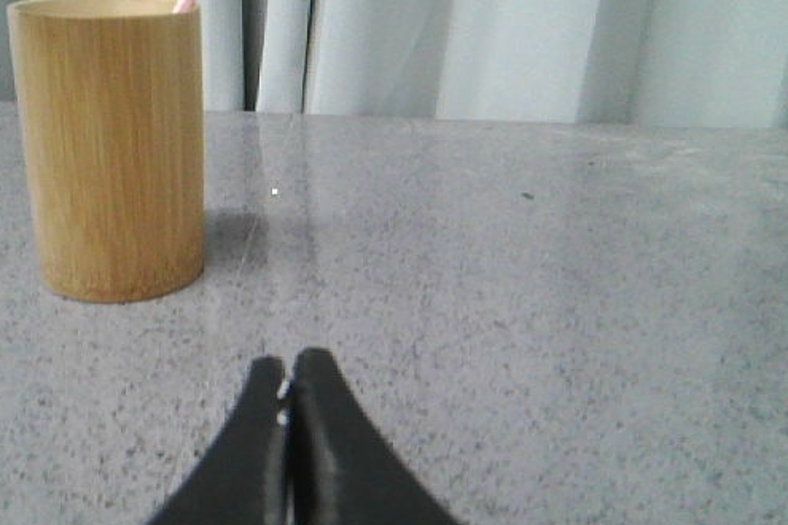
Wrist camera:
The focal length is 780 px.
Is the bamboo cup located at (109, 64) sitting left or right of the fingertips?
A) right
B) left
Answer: B) left
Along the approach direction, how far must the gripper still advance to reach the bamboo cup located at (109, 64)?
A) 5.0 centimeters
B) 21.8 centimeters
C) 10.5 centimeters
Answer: B) 21.8 centimeters
